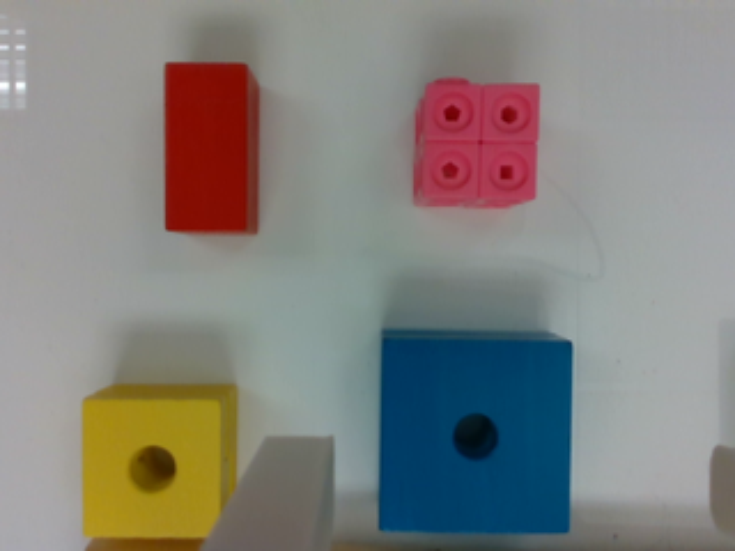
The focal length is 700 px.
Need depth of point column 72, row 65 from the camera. ~27.7 centimetres
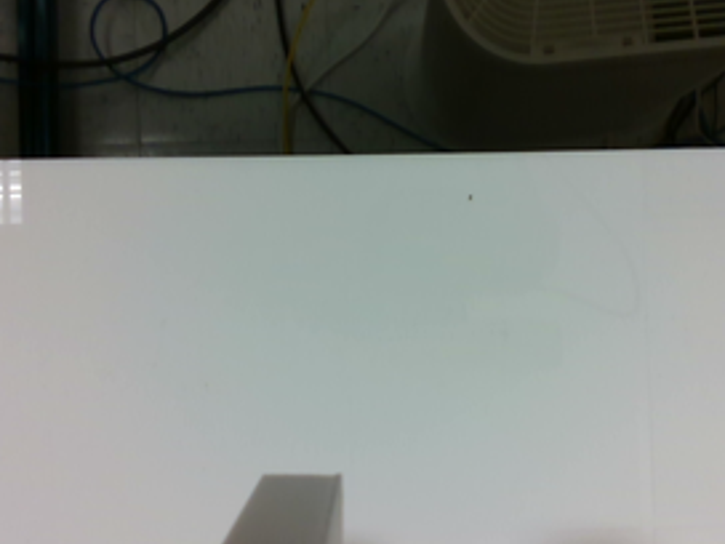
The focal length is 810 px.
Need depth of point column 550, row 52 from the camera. ~82.4 centimetres
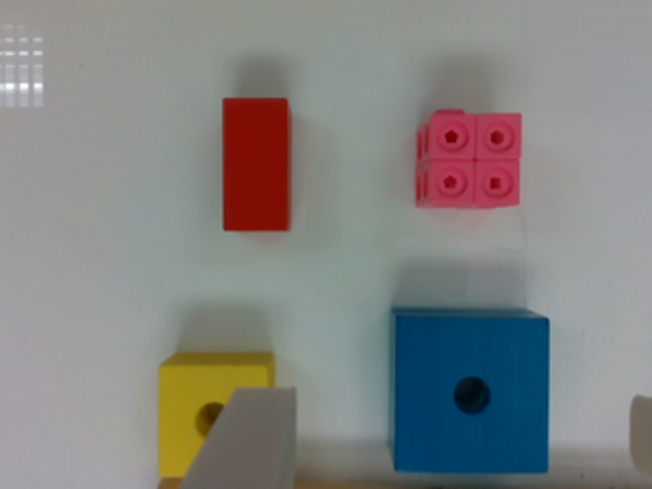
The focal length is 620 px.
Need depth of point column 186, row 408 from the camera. ~28.3 centimetres
